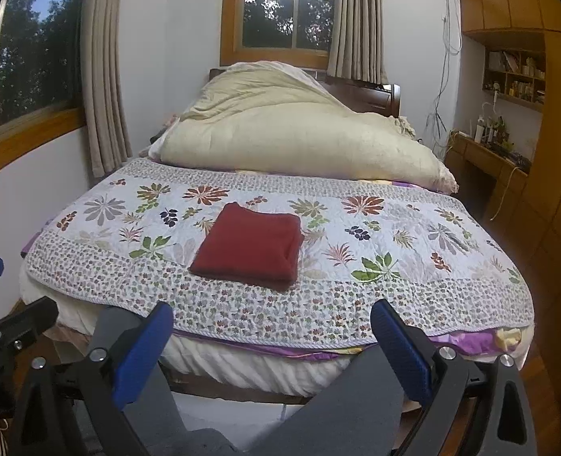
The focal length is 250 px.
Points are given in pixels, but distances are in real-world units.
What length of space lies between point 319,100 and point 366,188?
63.5 centimetres

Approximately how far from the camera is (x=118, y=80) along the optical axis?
114.5cm

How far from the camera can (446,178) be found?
41.72 inches

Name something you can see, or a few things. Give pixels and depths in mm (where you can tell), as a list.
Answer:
- floral quilt (396, 301)
- dark red cloth (250, 246): 571 mm
- bulky cream duvet (292, 135): 1023 mm

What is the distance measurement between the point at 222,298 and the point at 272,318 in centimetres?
11.3

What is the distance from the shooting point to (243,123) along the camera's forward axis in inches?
41.86

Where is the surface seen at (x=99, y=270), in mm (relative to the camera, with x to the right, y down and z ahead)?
(-452, 107, 487)

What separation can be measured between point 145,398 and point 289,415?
9.23 inches

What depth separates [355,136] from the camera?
103.4cm

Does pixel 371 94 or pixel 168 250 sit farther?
pixel 371 94

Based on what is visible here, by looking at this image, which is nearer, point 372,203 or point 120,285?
point 120,285

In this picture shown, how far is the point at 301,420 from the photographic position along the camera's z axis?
0.27 m

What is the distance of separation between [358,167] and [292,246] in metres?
0.66

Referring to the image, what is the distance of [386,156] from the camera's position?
1.04 m

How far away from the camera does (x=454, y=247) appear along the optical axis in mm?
644

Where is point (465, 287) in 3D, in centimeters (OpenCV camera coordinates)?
(48.9, 15.4, 50.0)

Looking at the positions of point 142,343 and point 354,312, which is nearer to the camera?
point 142,343

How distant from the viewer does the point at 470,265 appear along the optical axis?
569mm
